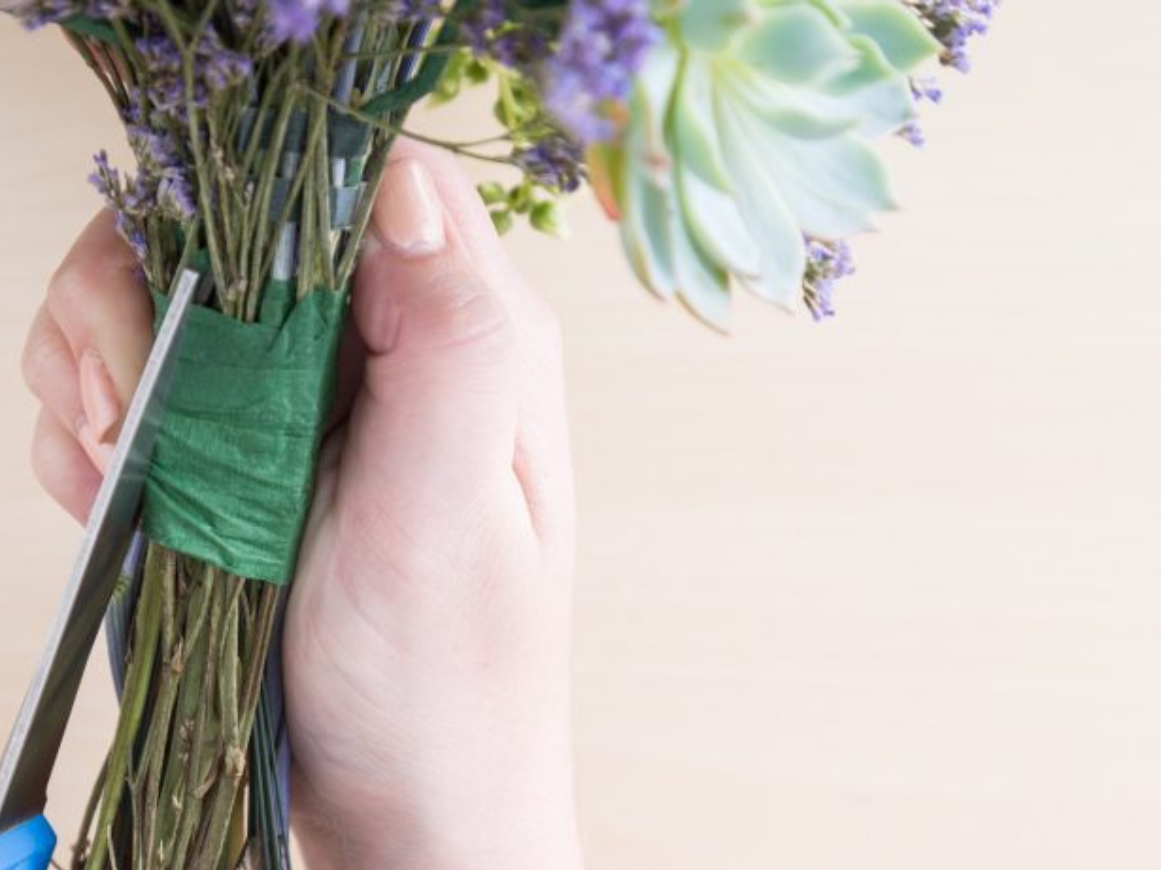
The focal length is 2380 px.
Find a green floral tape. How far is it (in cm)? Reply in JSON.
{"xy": [246, 433], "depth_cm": 44.3}
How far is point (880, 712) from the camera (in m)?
0.586
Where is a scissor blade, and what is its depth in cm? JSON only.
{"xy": [84, 591], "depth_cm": 45.5}
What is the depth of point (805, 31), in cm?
34.2
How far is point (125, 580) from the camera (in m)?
0.476
